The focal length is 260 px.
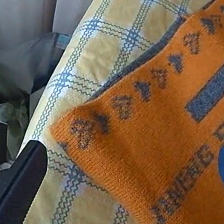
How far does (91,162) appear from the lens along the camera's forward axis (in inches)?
4.66

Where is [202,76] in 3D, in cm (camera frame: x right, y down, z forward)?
(5.5, -2.1, 15.1)

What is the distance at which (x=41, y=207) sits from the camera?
0.397ft

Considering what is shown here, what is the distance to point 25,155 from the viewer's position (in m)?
0.096

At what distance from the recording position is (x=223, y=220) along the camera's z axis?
0.125m

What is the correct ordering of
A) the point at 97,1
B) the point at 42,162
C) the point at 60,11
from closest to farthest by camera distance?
1. the point at 42,162
2. the point at 97,1
3. the point at 60,11

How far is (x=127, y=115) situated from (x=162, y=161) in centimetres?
3.0

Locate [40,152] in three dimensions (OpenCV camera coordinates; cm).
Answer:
(-2.9, 1.6, 10.2)

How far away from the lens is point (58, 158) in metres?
0.133

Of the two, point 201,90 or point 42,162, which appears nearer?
point 42,162

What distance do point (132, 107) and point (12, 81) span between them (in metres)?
0.367

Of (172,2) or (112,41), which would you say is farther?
(172,2)

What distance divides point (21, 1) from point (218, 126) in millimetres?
309

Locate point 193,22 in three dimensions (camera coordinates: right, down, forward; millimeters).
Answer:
(50, -55, 151)

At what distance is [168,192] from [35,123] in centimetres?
8.1

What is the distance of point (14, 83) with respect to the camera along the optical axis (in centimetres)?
45.6

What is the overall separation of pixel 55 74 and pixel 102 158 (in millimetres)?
69

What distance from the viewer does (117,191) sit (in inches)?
4.60

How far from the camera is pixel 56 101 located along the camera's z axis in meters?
0.146

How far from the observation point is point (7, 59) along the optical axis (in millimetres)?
404

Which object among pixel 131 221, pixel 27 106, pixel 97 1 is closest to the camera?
pixel 131 221

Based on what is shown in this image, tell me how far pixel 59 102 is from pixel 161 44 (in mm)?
75
